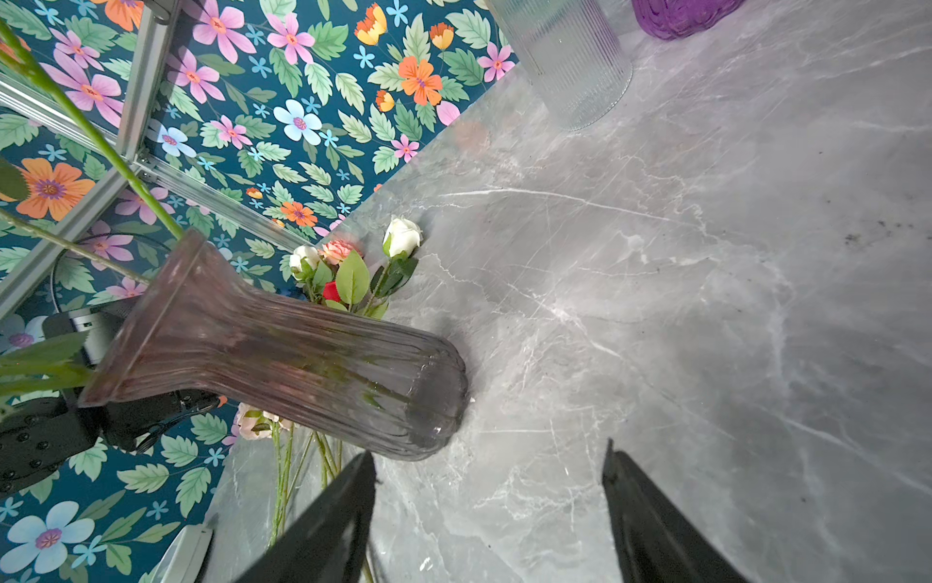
In a nearest-first ordering of the vase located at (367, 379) and the white rosebud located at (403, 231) by distance from the camera, would placing the white rosebud second be wrong or correct?
=> correct
Reading the photo row by row from the bottom, which of the white rosebud or the vase would you reach first?
=> the vase
If the white rosebud were perfectly sharp in this shot, would any blur on the vase come from it being behind the focus or in front of the focus?
=> in front of the focus
